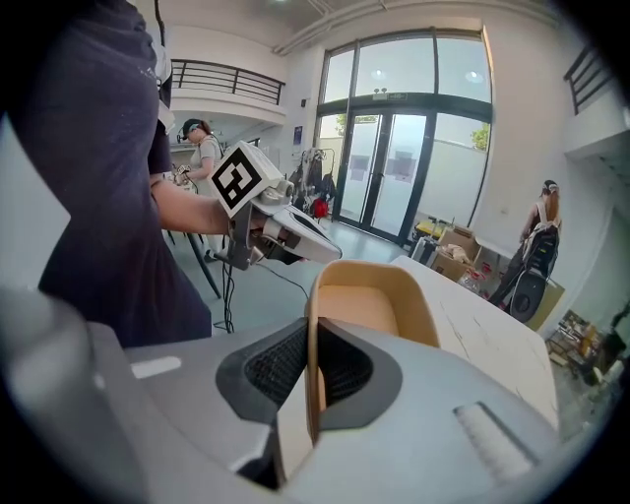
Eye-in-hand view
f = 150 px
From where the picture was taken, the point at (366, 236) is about 282 cm away.
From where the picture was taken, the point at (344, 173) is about 300 cm away.
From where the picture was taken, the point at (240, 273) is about 145 cm away.
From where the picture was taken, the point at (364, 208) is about 289 cm away.
